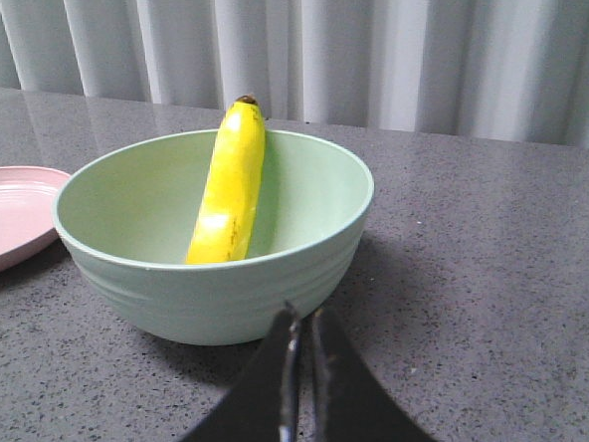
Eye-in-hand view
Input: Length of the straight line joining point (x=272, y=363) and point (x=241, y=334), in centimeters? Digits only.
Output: 19.1
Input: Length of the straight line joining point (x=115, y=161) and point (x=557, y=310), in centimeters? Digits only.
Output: 33.0
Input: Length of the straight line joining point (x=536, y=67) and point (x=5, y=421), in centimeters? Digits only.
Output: 62.1
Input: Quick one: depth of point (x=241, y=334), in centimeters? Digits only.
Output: 27.4
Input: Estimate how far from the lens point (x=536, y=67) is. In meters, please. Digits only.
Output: 0.584
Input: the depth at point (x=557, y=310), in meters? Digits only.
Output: 0.339
